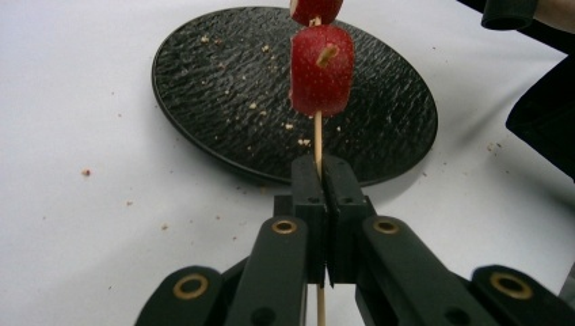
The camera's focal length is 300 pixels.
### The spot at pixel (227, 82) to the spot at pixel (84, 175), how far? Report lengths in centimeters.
Approx. 11.0 cm

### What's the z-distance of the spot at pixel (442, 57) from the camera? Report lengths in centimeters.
Approx. 32.8 cm

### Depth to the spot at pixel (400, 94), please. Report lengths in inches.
Approx. 9.3 in

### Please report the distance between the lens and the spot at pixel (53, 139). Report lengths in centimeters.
Approx. 17.2 cm

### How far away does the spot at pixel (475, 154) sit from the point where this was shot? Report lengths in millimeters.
Approx. 231 mm

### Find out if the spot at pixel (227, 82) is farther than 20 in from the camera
No

